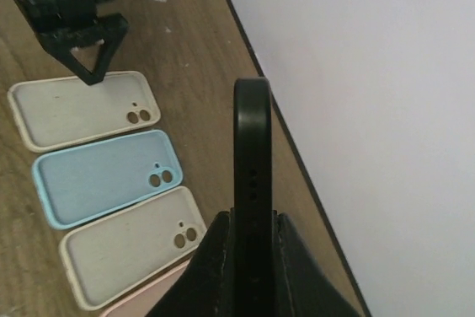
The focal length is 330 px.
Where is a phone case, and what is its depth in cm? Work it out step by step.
Location: (58, 112)
Edges: (16, 121), (149, 88)
Apparent size = √((149 - 16)² + (121 - 88)²) = 137 px
Real size ≈ 15.4 cm
Depth = focal length · real size / apparent size = 330 · 15.4 / 137 = 37.1 cm
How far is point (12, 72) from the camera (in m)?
0.338
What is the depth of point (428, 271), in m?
0.513
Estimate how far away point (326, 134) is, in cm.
59.0
